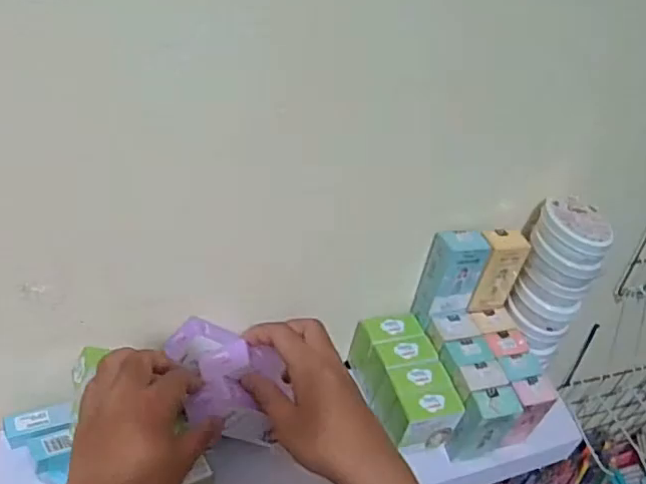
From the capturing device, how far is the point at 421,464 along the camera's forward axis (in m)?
0.56

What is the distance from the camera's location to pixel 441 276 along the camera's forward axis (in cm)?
56.9

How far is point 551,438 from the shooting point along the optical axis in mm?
606

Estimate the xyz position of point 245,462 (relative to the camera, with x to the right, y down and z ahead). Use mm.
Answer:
(-64, 192, 514)

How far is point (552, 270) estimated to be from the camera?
0.58 metres

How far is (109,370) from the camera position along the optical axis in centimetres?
43.0

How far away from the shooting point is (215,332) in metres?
0.51

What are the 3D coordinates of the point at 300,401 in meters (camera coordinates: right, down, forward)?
(-0.015, 0.113, 0.430)

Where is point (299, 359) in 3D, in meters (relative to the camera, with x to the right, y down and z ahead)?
(-0.016, 0.086, 0.446)

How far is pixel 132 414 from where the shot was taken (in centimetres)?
38.7

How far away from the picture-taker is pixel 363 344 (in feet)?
1.97

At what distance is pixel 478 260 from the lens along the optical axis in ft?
1.89
